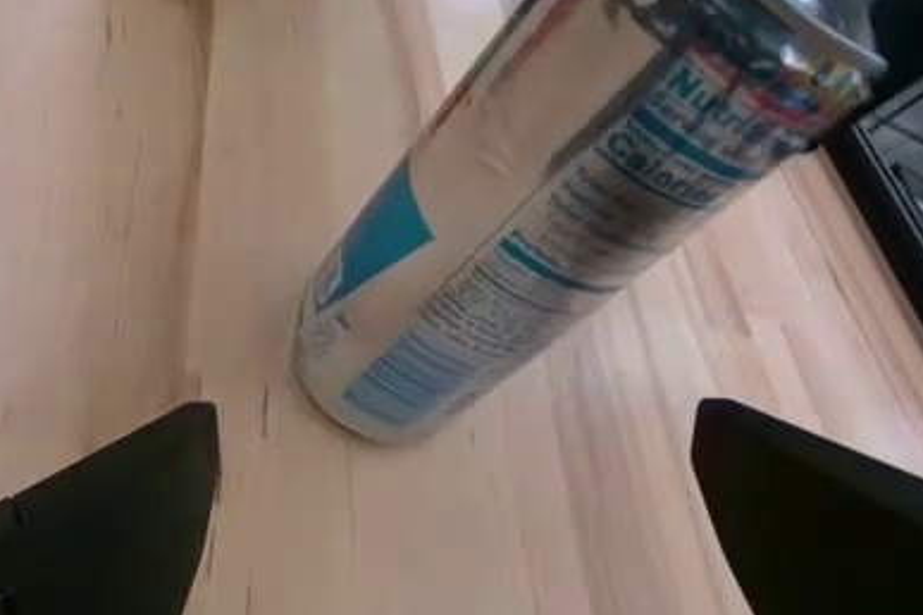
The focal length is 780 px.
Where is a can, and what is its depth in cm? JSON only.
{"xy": [676, 63], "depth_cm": 11.2}
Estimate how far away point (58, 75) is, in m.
0.21
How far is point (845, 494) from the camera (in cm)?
7.6
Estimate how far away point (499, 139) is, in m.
0.14
